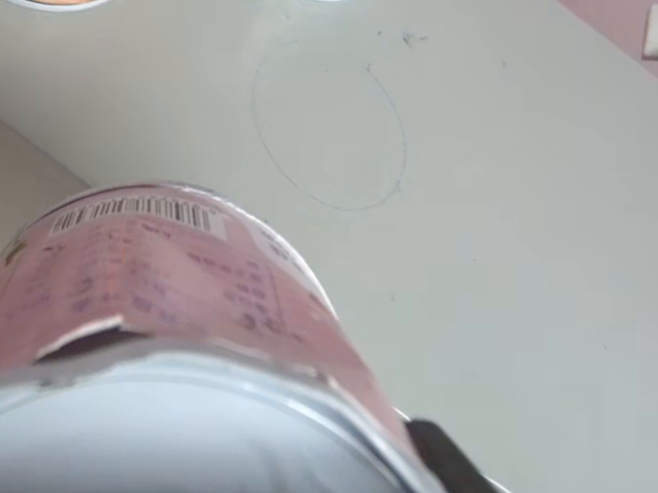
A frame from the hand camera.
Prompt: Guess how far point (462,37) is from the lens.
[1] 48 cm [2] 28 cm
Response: 2

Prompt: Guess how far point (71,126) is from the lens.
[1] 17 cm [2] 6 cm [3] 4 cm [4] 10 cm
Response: 1

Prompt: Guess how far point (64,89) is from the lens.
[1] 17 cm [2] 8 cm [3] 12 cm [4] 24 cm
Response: 1

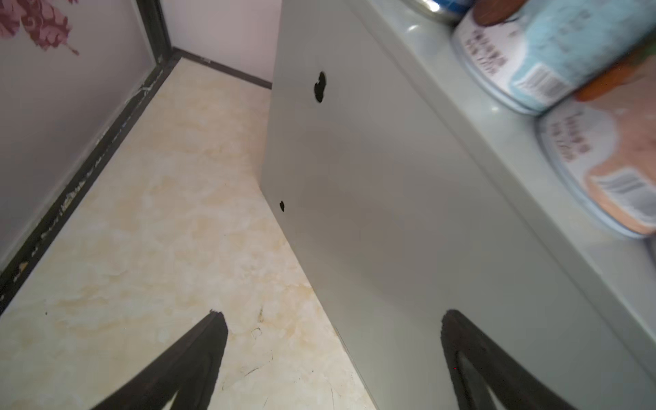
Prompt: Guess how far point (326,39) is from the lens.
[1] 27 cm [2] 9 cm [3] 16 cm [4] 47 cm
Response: 3

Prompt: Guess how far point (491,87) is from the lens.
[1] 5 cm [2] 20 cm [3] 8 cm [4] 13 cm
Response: 4

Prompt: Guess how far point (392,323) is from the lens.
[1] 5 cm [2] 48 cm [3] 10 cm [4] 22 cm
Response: 4

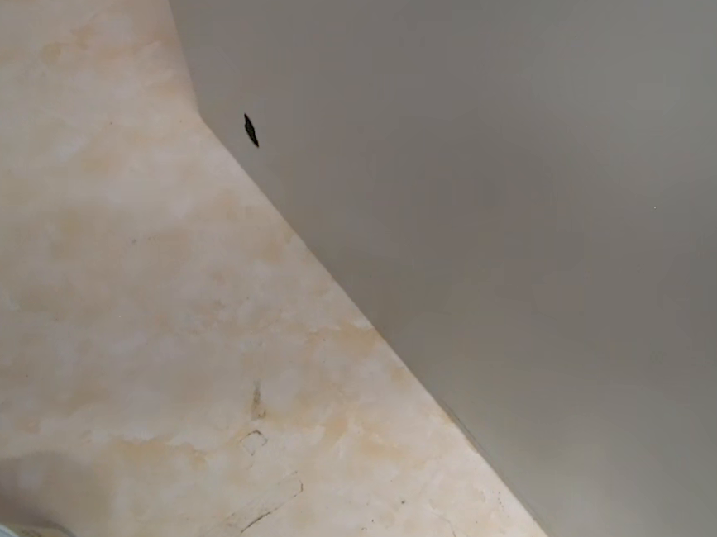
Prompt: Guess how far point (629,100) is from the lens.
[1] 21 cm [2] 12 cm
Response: 2

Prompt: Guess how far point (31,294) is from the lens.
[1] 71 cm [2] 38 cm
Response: 2

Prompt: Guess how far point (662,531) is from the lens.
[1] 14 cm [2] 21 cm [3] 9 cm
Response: 2

